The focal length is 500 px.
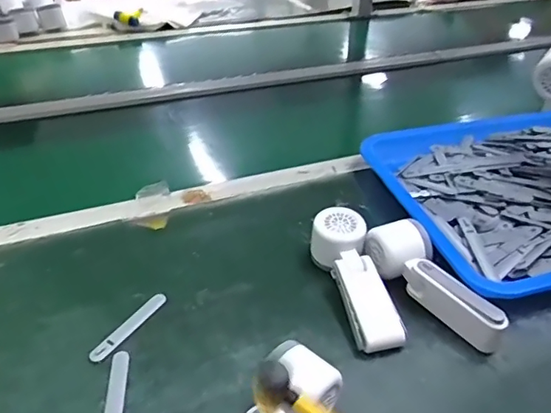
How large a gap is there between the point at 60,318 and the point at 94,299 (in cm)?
3.7

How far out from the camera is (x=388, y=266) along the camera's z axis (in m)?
0.540

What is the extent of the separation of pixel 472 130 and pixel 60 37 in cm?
101.1

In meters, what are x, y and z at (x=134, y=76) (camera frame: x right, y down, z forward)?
(-0.369, -0.340, 1.317)

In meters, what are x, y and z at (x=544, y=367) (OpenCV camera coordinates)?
(0.250, 0.150, 0.469)

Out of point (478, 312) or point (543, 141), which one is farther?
point (543, 141)

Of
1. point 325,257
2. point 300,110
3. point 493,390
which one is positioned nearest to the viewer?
point 493,390

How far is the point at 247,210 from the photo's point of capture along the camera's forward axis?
640 millimetres

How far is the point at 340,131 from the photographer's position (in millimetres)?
1683

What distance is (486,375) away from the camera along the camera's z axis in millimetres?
464

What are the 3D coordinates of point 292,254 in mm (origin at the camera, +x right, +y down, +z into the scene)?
(20, 56, 588)

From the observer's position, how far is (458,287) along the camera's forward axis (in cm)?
48.9

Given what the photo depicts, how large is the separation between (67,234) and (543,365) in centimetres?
53.1

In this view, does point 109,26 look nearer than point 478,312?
No

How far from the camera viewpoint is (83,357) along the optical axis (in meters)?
0.472

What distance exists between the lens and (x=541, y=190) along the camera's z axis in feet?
2.093

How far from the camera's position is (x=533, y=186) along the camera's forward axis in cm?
64.4

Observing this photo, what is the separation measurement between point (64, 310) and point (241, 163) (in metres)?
1.398

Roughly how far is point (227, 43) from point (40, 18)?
34.38 inches

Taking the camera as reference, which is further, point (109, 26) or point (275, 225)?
point (109, 26)

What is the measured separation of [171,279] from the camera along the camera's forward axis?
1.812ft

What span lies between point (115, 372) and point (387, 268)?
0.291 meters

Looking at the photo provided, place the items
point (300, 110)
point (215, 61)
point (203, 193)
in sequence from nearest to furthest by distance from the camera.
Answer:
point (203, 193), point (300, 110), point (215, 61)
